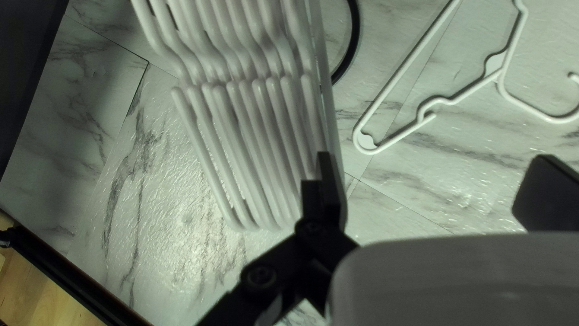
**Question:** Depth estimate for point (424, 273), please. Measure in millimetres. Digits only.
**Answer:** 74

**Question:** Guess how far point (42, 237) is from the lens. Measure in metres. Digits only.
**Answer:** 0.486

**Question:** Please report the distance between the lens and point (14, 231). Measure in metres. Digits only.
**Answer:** 0.493

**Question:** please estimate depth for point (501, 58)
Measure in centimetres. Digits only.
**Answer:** 31.9

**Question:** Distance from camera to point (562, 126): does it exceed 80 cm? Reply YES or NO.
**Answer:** NO.

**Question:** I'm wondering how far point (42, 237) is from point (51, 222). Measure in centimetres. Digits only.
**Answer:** 2.9

